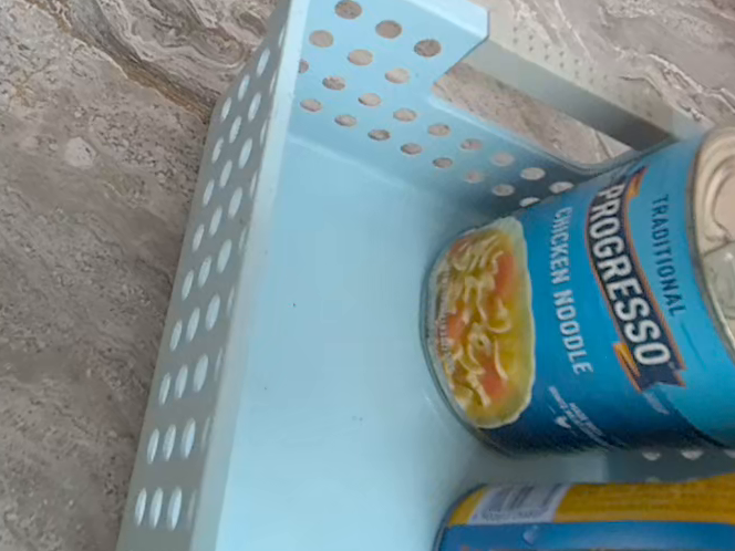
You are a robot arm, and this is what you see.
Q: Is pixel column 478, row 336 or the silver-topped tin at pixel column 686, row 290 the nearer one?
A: the silver-topped tin at pixel column 686, row 290
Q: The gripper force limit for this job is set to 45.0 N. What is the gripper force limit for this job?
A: 45.0 N
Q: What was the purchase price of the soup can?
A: The photo cannot show that.
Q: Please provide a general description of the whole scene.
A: A light blue plastic basket with perforated sides rests on a surface with a grey-brown, stone-like pattern. Inside it lies a blue can of Progresso Traditional Chicken Noodle soup, and part of a blue and yellow item is visible at the bottom edge of the photo.
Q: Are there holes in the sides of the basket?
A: Yes, the sides of the basket have rows of holes.
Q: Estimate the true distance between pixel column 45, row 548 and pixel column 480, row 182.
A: 19.1 cm
